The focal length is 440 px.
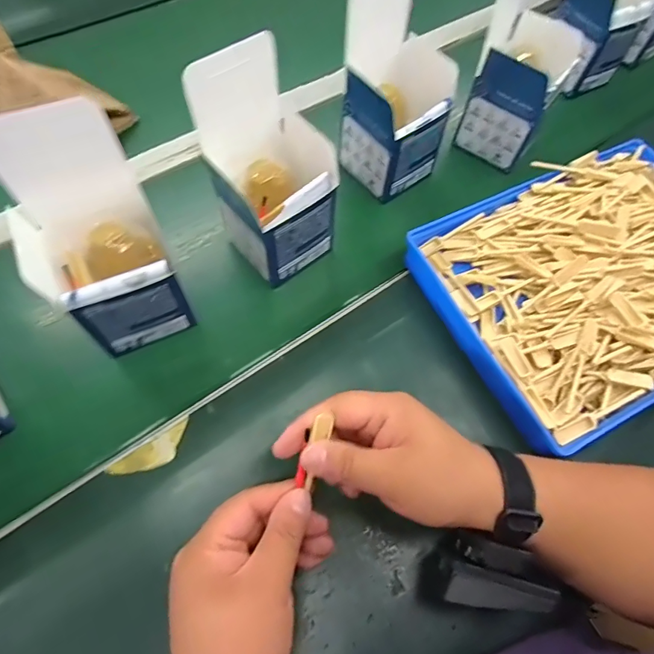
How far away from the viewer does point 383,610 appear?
32.4 centimetres

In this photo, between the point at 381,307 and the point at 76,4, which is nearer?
the point at 381,307

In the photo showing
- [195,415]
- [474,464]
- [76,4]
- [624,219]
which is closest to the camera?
[474,464]

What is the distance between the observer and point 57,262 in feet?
1.168

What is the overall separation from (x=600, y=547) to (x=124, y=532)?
1.369 feet

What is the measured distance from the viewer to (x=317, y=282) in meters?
0.499

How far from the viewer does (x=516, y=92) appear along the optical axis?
1.434 feet

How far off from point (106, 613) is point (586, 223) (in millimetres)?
574

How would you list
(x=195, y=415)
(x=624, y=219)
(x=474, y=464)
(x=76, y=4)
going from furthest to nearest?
(x=76, y=4)
(x=624, y=219)
(x=195, y=415)
(x=474, y=464)

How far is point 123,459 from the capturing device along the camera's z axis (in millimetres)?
359

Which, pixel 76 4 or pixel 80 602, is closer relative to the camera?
pixel 80 602

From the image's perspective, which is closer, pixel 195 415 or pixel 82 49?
pixel 195 415

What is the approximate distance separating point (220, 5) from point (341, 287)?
2.128 feet

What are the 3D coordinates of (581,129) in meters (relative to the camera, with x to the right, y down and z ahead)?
(0.405, -0.314, 0.679)

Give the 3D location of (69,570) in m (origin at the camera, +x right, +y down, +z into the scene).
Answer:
(-0.230, 0.218, 0.406)

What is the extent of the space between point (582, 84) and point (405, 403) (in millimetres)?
555

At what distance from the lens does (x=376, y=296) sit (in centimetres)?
43.0

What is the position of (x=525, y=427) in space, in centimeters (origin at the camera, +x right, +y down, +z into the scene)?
(16.4, 8.3, 36.2)

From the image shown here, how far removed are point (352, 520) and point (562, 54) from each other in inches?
19.72

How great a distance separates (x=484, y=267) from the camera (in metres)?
0.439

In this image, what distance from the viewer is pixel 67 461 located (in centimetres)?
41.2

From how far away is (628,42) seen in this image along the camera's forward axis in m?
0.556

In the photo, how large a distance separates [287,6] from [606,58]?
22.52 inches
